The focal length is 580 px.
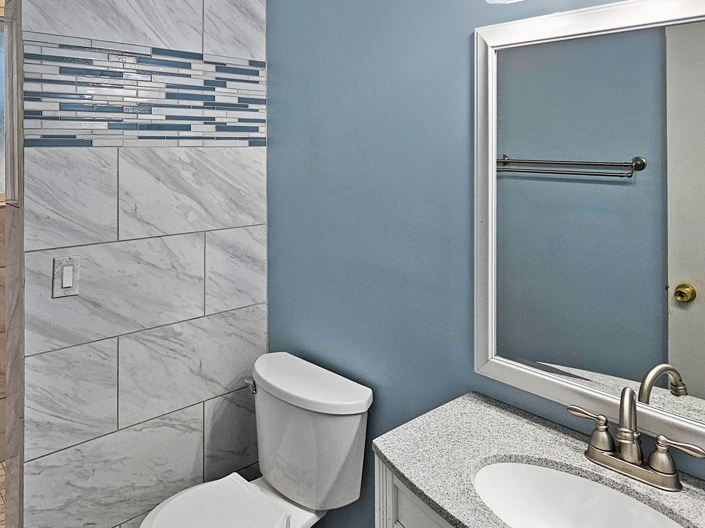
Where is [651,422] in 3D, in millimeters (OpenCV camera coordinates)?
(580, 317, 1250)

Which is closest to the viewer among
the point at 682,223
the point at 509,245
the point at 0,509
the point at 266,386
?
the point at 682,223

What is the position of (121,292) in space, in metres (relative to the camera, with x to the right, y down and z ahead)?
(-0.71, 0.09, 1.70)

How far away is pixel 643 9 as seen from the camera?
4.07 ft

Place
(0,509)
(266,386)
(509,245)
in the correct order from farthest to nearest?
1. (0,509)
2. (266,386)
3. (509,245)

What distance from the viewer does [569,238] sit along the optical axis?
4.55 feet

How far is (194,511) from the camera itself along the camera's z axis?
1.61 metres

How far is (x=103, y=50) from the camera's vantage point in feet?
5.33

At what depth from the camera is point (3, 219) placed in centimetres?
242

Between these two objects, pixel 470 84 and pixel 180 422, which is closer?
pixel 470 84

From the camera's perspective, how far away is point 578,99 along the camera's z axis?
1.35 m

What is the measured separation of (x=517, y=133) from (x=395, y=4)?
0.53 m

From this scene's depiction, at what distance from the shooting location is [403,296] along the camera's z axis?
1.70m

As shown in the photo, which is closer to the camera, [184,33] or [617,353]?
[617,353]

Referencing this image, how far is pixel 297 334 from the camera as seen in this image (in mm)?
2028

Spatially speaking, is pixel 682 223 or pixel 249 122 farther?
pixel 249 122

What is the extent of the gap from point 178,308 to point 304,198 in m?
0.56

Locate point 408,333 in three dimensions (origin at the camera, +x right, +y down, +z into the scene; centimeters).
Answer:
(15, 20, 169)

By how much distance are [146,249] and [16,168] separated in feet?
1.44

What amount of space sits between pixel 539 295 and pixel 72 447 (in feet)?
4.41

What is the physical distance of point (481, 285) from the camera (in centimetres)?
151

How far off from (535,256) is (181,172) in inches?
42.6

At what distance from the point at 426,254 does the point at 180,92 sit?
36.5 inches
